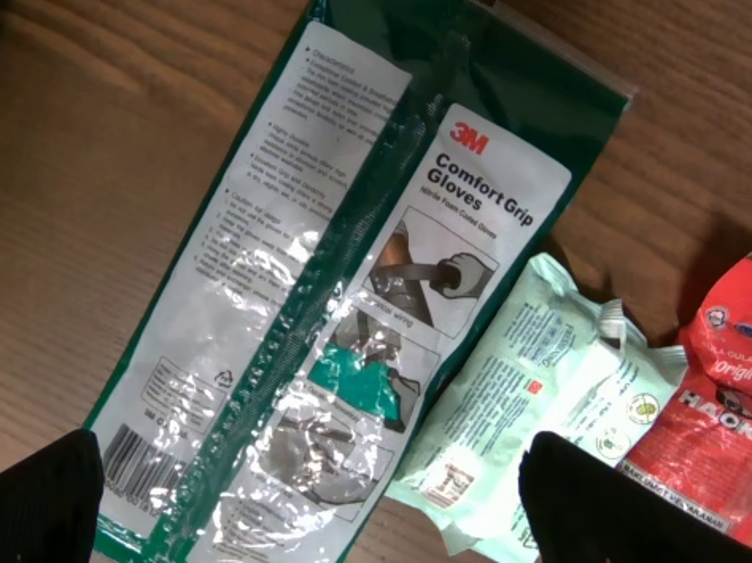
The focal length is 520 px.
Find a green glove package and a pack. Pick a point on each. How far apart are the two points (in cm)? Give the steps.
Green glove package: pixel (422, 139), depth ≈ 21.1 cm
Pack: pixel (563, 374), depth ≈ 21.2 cm
Offset in the image plane ≈ 11.3 cm
Depth offset = 21.2 − 21.1 = 0.1 cm
Total distance = √(offset in the image plane² + depth offset²) = √(11.3² + 0.1²) = 11.3 cm
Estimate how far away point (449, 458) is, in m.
0.22
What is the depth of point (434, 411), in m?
0.23
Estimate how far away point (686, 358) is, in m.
0.22
